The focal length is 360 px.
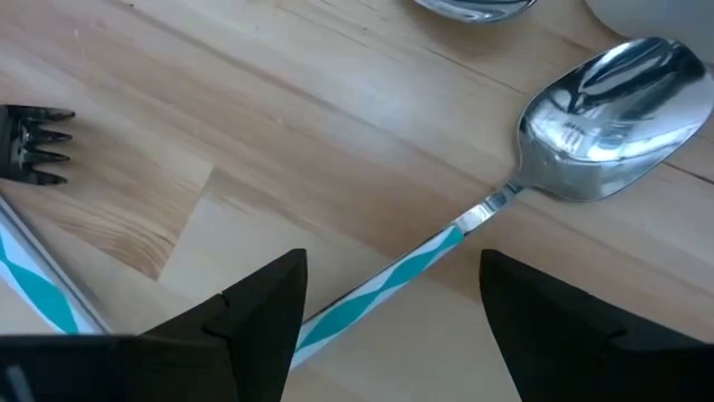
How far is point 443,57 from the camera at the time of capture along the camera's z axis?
0.11 m

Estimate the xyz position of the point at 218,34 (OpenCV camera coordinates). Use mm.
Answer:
(-47, -54, 117)

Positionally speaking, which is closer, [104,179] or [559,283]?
[559,283]

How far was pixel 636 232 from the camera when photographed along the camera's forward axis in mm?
107

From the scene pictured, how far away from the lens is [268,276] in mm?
83

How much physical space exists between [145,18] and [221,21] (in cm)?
2.6

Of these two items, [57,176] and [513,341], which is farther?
[57,176]

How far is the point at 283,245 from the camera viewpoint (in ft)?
0.38

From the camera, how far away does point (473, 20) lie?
4.09 inches

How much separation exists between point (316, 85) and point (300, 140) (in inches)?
0.71

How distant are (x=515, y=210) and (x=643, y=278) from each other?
1.66 inches

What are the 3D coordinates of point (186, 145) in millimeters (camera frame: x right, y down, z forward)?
(-58, -18, 117)

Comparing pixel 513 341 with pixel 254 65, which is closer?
pixel 513 341

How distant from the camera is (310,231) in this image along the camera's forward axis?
0.11 metres

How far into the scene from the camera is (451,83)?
111 mm

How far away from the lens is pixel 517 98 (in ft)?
0.36

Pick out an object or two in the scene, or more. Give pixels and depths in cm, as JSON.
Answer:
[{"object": "spoon", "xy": [567, 154], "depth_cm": 10.1}]

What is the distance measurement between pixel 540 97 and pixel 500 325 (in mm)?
65
